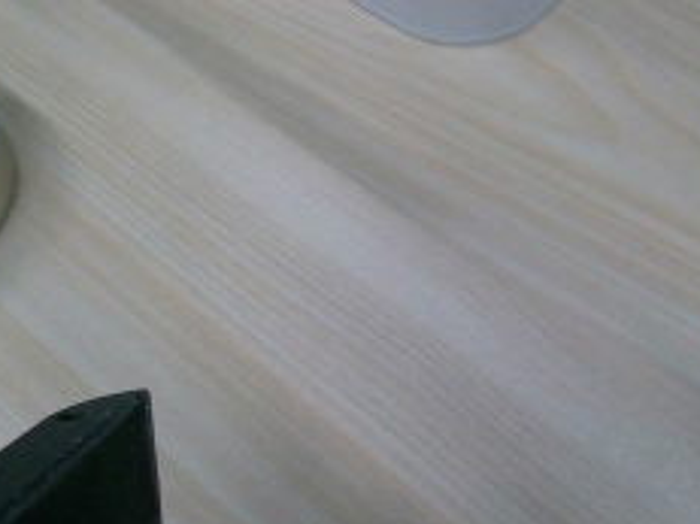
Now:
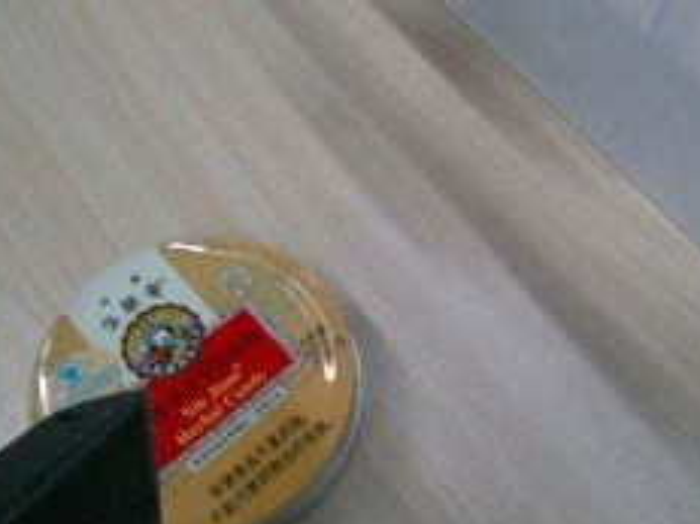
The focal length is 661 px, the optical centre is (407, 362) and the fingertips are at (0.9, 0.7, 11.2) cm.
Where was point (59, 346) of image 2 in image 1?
out of view
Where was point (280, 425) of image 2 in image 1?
out of view
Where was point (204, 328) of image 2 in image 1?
out of view
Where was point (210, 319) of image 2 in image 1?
out of view
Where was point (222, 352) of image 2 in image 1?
out of view
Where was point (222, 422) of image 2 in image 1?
out of view
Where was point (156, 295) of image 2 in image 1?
out of view
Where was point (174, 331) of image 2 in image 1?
out of view
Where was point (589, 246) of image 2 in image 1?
[226, 5]
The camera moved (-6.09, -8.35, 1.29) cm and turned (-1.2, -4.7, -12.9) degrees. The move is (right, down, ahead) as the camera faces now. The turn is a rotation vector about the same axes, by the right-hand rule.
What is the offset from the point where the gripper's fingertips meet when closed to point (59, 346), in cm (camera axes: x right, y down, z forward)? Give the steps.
Match in image 1: out of view, so can't triangulate
Depth ≈ 14.2 cm
Right of the camera = (x − centre x) × depth / focal length = (59 − 407) × 14.2 / 661 = -7.5 cm
Down from the camera = (y − centre y) × depth / focal length = (346 − 362) × 14.2 / 661 = -0.3 cm
From the fingertips = (right, down, depth) − fingertips = (-7.5, -0.3, 14.2) − (0.9, 0.7, 11.2) = (-8.4, -1.0, 3.0) cm
Between the fingers? no
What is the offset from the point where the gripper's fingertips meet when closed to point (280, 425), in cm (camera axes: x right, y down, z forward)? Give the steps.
Match in image 1: out of view, so can't triangulate
Depth ≈ 13.6 cm
Right of the camera = (x − centre x) × depth / focal length = (280 − 407) × 13.6 / 661 = -2.6 cm
Down from the camera = (y − centre y) × depth / focal length = (425 − 362) × 13.6 / 661 = 1.3 cm
From the fingertips = (right, down, depth) − fingertips = (-2.6, 1.3, 13.6) − (0.9, 0.7, 11.2) = (-3.5, 0.6, 2.4) cm
Between the fingers? no
